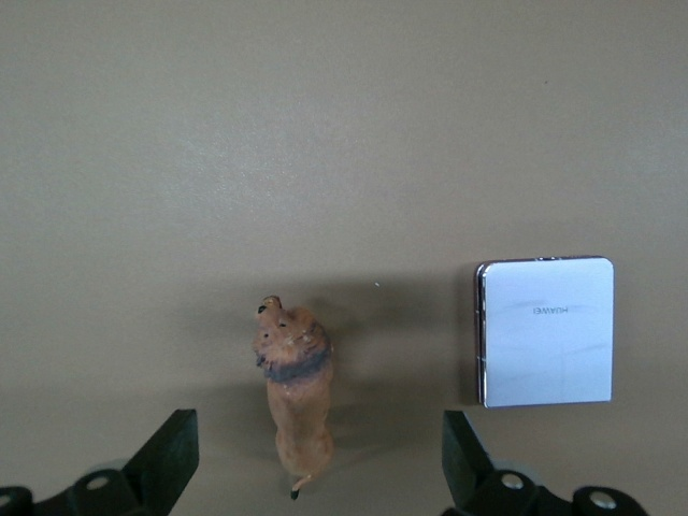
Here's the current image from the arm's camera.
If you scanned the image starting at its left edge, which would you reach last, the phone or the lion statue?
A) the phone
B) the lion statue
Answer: A)
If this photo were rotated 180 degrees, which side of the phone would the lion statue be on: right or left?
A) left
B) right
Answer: B)
